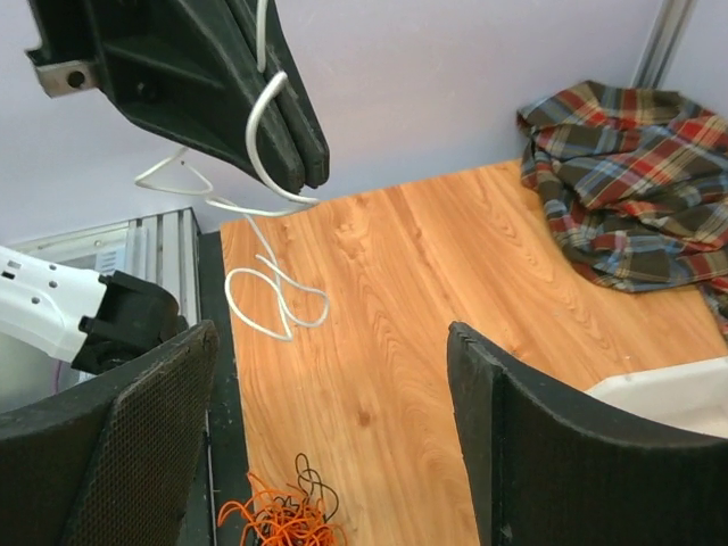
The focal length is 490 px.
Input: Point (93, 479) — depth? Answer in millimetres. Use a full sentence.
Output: From where the picture was taken, point (93, 479) is about 78 mm away.
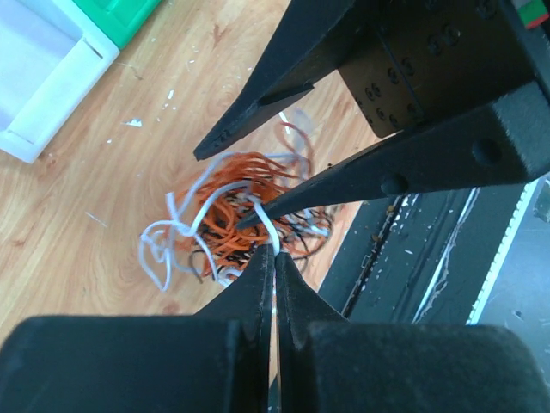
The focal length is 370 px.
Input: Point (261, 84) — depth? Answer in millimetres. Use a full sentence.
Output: From where the picture was taken, point (261, 84) is about 134 mm away.
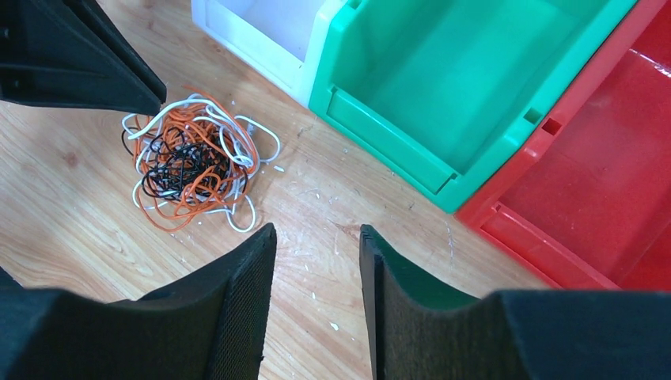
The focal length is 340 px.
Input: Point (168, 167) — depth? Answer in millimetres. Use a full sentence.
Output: From where the picture was taken, point (168, 167) is about 233 mm away.
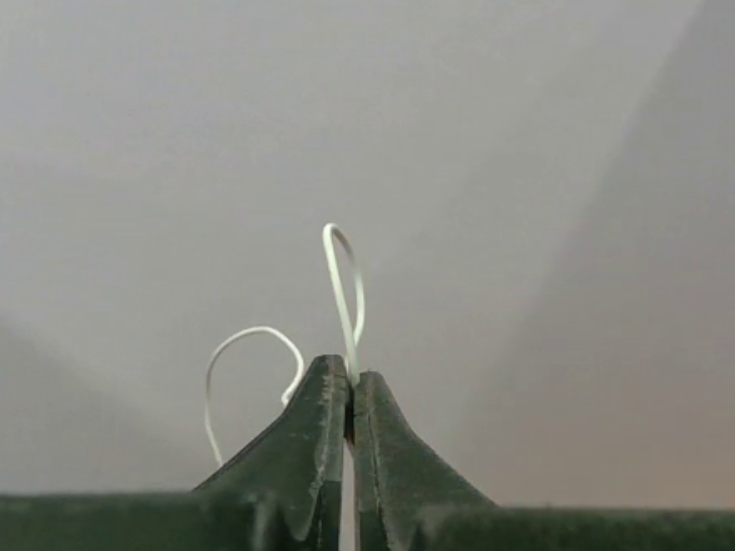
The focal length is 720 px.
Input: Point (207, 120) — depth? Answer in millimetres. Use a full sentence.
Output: From where the picture was taken, point (207, 120) is about 675 mm away.
